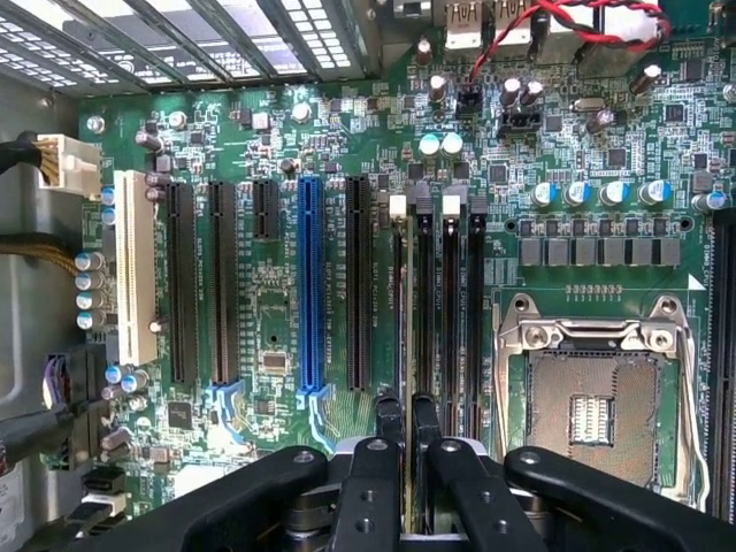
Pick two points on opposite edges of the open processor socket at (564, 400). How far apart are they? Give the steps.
Actual size ≈ 7.5 cm
Endpoints: (495, 400), (694, 402)
Apparent size = √((694 - 495)² + (402 - 400)²) = 199 px
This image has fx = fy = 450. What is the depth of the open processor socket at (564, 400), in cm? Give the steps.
Distance from the camera = focal length · actual size / apparent size = 450 · 7.5 / 199 = 17.0 cm
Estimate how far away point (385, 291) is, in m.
0.195
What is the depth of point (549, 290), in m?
0.185
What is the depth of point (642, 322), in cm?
17.7
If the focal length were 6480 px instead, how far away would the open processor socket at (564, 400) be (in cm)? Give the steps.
Distance from the camera = focal length · actual size / apparent size = 6480 · 7.5 / 199 = 244.2 cm
